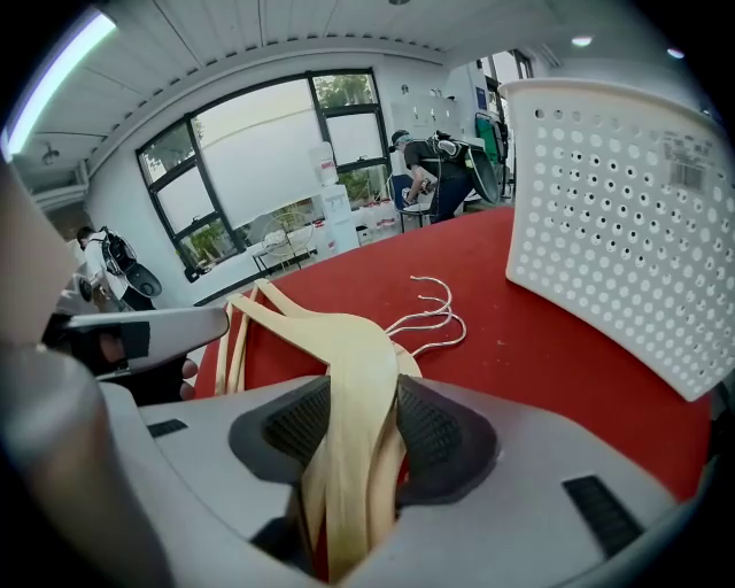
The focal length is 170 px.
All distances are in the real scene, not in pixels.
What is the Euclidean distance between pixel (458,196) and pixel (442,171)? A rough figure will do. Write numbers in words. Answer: Twenty-five centimetres
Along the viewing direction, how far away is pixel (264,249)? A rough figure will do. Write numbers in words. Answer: One hundred eighty-four centimetres
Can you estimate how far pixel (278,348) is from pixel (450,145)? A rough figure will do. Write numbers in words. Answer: One hundred fifty-eight centimetres
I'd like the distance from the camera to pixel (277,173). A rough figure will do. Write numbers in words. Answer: Two hundred five centimetres
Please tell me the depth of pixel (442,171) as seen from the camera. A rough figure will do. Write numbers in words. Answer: One hundred sixteen centimetres
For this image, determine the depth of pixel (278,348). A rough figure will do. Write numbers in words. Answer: Eighteen centimetres
